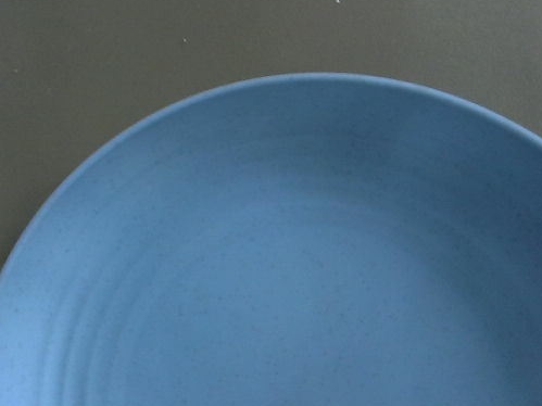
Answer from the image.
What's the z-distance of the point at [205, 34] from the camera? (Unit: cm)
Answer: Maybe 19.5 cm.
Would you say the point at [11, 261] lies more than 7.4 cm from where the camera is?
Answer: Yes
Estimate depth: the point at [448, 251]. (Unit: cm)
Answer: Depth: 16.5 cm.
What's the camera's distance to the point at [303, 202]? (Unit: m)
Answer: That's 0.175 m.
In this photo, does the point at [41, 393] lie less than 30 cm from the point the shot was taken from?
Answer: Yes
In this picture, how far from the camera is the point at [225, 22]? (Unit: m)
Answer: 0.194 m from the camera.
